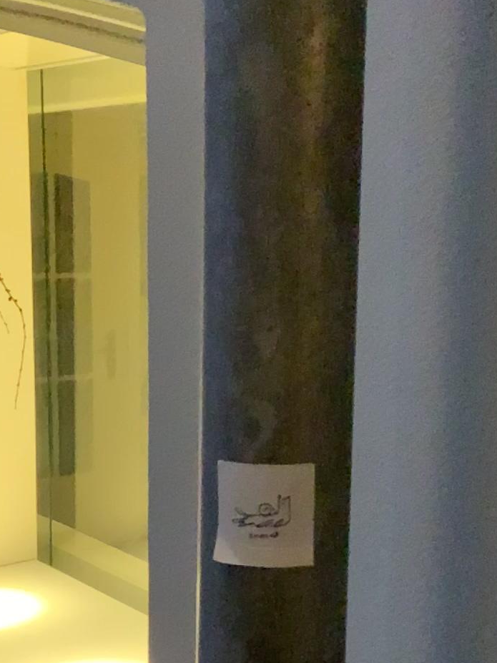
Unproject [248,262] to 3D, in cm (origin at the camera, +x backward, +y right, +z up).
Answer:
(-52, 0, 3)

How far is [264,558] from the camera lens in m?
0.53

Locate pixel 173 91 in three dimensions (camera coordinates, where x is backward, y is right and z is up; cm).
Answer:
(-86, -5, 18)

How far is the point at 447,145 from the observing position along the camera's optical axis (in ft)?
2.05

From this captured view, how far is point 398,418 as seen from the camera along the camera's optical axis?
0.67m

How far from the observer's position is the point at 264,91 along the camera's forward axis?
0.51 meters

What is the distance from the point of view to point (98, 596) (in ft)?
7.59

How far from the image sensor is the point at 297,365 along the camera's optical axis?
1.70 feet

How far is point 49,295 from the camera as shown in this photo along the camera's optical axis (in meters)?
2.27

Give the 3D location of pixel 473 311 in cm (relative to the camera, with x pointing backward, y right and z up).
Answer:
(-62, 12, 1)

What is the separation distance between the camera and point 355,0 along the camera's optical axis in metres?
0.67

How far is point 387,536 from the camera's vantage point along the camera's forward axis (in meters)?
0.68
